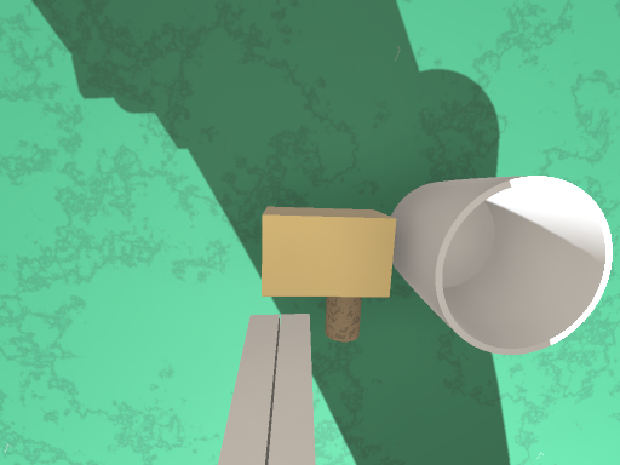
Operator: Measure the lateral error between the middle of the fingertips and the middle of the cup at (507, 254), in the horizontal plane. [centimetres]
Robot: approx. 10 centimetres
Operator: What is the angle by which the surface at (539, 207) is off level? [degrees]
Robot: approx. 88 deg
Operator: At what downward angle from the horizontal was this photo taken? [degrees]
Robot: approx. 79 deg
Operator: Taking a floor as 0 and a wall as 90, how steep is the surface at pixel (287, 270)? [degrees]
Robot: approx. 0 deg
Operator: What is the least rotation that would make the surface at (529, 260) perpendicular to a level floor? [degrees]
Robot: approx. 3 deg
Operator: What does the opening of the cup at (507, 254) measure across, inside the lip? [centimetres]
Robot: approx. 7 centimetres
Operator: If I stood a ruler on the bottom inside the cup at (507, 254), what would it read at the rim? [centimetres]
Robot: approx. 6 centimetres
